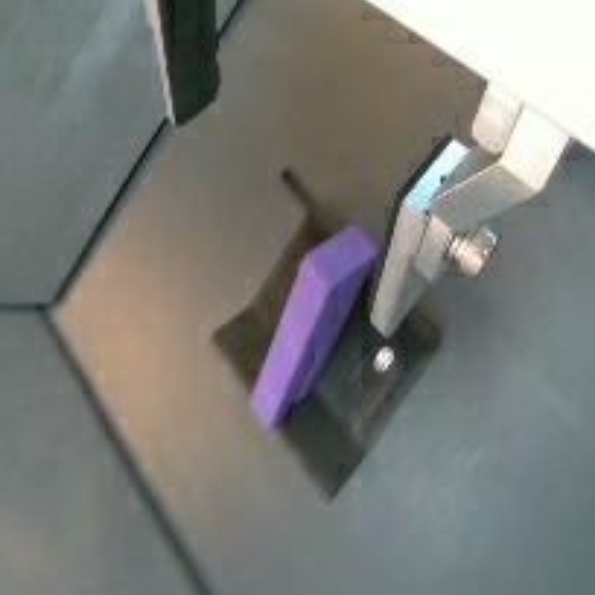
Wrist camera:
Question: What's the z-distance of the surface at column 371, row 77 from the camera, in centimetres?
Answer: 35.5 centimetres

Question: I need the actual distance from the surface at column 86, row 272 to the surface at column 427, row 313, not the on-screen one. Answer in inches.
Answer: 12.0 inches

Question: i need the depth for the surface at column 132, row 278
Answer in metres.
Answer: 0.399 metres

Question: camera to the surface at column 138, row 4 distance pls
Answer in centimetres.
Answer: 36.6 centimetres

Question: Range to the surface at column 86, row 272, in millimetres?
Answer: 415 millimetres

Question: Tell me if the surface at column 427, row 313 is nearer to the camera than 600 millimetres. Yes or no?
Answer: yes

